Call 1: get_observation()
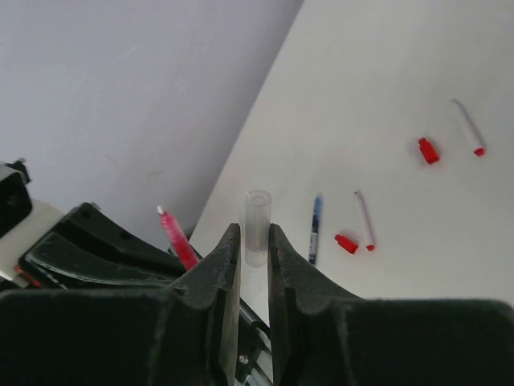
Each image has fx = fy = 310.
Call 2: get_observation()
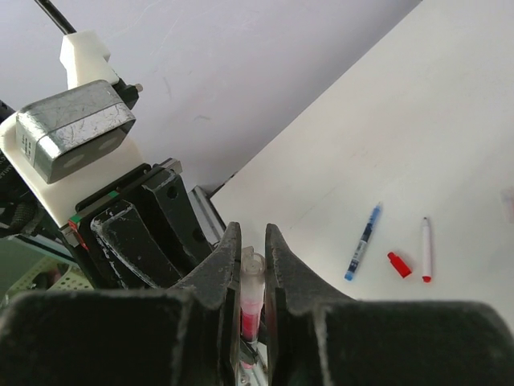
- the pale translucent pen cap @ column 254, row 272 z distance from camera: 133 mm
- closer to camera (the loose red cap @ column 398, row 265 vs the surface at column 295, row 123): the loose red cap @ column 398, row 265
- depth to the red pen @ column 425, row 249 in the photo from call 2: 384 mm
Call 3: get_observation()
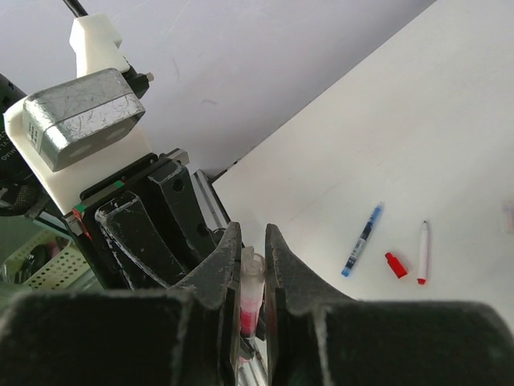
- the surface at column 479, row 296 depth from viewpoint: 345 mm
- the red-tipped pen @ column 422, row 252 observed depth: 394 mm
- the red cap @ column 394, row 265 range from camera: 399 mm
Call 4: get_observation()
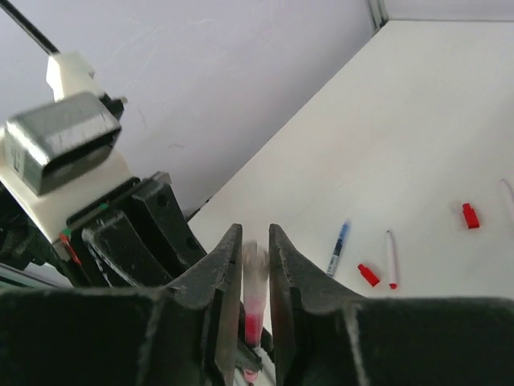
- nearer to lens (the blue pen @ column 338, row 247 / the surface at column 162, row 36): the blue pen @ column 338, row 247
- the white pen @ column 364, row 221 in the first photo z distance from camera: 407 mm
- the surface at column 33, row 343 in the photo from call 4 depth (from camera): 31 mm
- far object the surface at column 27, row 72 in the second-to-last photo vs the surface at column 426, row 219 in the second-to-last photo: the surface at column 27, row 72 in the second-to-last photo
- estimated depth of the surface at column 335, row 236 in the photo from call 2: 471 mm
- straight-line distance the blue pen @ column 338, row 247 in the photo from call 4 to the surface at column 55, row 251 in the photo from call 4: 395 mm
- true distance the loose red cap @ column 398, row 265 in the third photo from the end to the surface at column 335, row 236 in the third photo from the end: 104 mm
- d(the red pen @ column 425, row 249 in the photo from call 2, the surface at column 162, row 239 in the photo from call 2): 328 mm
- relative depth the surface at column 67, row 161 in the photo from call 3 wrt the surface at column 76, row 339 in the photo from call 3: 113 mm
